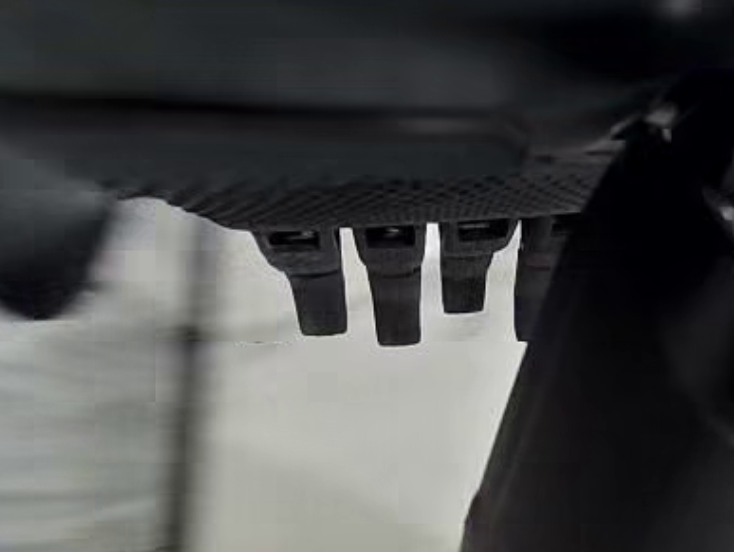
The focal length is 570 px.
<question>I want to know how far point (715,452) is from the camera. (in m) Format: JSON</question>
<answer>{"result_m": 0.066}</answer>
<question>What distance separates point (681,118) from point (643,403)? (in m) Format: JSON</question>
<answer>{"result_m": 0.037}</answer>
<question>For this image, determine the depth of point (196,57). (in m) Format: JSON</question>
<answer>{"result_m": 0.068}</answer>
<question>dist point (715,452) to point (702,469)? (in m) Format: JSON</question>
<answer>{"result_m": 0.003}</answer>
